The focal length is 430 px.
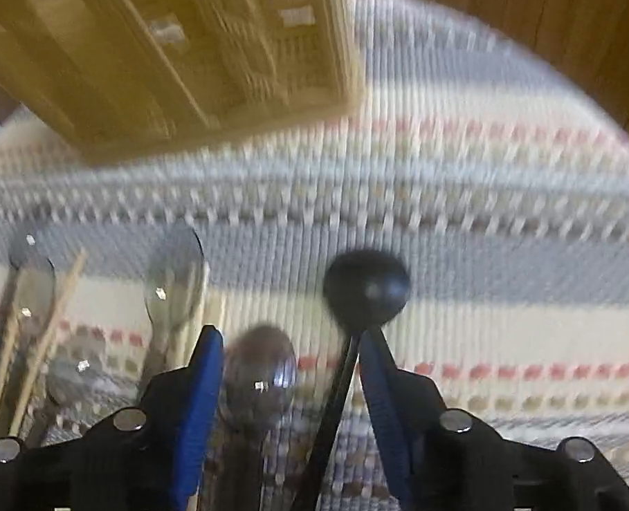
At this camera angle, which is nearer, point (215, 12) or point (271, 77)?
point (215, 12)

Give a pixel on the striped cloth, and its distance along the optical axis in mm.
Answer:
(538, 273), 176 mm

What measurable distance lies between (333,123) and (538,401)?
0.554 feet

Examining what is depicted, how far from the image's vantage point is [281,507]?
16.1 cm

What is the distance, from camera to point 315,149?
0.705ft

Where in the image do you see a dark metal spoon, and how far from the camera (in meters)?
(258,384), 0.178 meters

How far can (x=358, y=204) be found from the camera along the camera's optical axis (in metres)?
0.202

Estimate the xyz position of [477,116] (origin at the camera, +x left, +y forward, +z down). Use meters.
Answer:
(-0.087, 0.205, -0.072)

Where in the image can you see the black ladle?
[351, 335]

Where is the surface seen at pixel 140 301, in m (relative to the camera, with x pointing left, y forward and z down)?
(0.088, 0.204, 0.024)

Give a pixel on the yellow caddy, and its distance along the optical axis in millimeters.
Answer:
(185, 17), 136 millimeters

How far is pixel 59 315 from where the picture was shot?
210mm

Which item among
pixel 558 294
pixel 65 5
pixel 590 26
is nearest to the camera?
pixel 65 5

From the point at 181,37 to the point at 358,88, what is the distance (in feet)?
0.314

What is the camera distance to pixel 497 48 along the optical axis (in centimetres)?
21.8

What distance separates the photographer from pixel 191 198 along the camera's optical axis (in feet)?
0.716

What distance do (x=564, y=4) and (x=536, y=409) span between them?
382 millimetres

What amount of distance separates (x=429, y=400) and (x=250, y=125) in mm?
163

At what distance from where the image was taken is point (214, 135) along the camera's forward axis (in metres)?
0.211

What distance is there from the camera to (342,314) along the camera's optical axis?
18.0cm

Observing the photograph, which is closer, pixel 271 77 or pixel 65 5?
pixel 65 5
